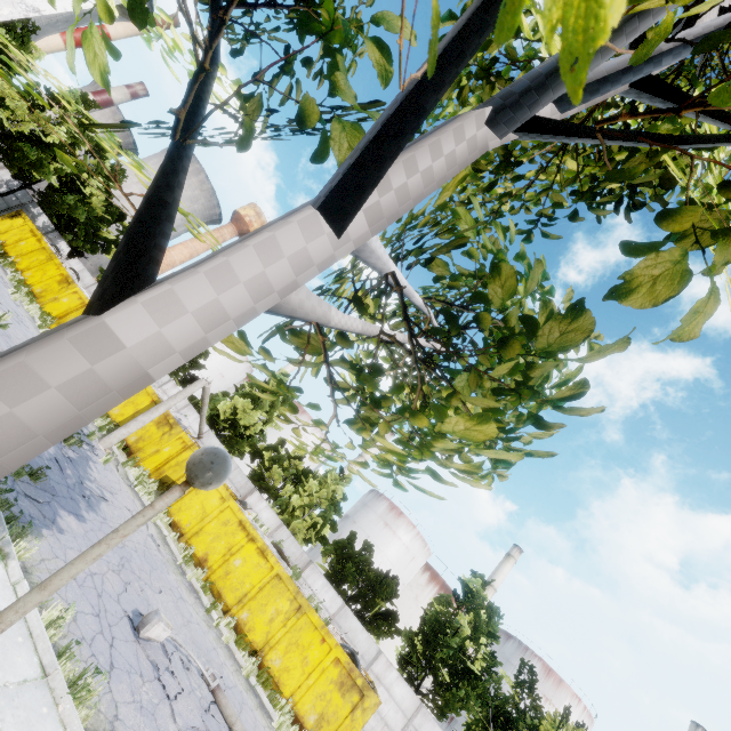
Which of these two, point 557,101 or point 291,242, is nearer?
point 291,242

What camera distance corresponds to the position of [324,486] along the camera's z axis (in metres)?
26.2

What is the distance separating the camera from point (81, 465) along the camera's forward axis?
453 inches

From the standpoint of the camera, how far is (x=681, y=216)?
1299mm

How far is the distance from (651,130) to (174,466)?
72.3ft

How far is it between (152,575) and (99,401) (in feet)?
41.8

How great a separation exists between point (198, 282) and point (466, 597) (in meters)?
26.6

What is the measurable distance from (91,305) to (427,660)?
26003mm

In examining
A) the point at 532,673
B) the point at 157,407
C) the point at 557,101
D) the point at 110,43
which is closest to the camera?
the point at 557,101

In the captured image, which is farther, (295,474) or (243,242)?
(295,474)

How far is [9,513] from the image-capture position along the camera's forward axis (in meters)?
6.42

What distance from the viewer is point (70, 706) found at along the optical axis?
4859mm

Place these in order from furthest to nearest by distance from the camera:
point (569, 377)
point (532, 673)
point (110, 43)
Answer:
point (532, 673)
point (569, 377)
point (110, 43)

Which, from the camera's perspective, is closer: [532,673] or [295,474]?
[532,673]

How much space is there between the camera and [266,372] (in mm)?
2219

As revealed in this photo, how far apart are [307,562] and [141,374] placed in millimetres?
23939

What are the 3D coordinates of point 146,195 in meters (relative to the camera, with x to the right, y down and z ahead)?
(-0.71, -0.55, 1.18)

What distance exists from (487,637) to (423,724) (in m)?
6.80

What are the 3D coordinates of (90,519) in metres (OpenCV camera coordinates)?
(-7.19, 4.02, 9.57)

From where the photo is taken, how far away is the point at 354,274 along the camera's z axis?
278 centimetres

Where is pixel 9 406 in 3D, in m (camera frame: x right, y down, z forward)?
(-0.79, 0.09, 0.81)

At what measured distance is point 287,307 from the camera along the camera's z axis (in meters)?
1.31

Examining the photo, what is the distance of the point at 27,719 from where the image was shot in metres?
4.39
